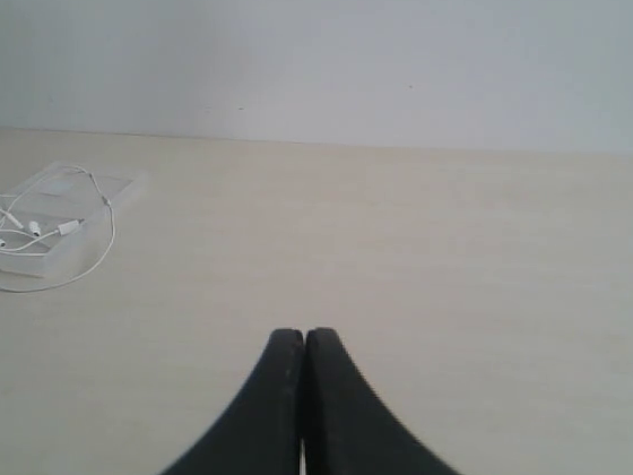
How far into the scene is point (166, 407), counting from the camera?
~352 millimeters
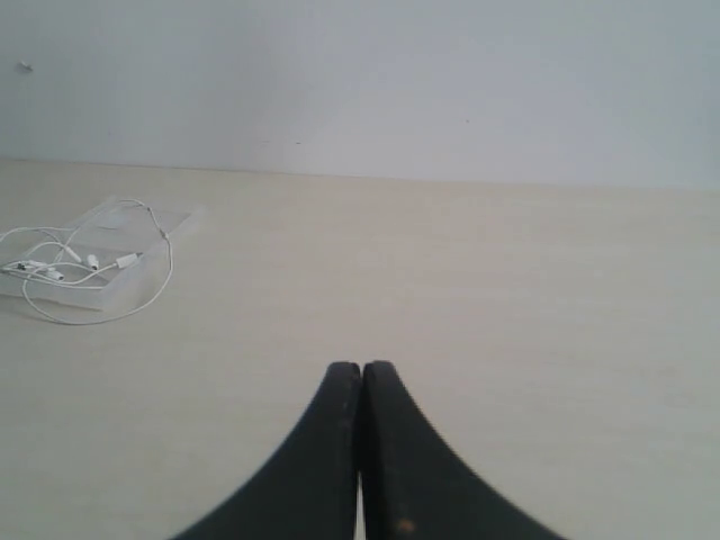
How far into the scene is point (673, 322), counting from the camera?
~456 millimeters
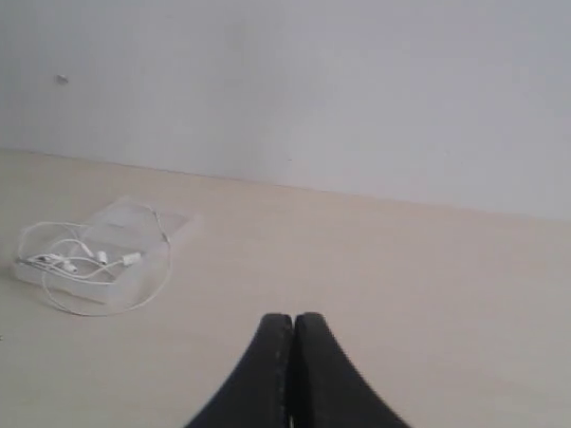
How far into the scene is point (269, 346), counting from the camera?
~99 millimeters
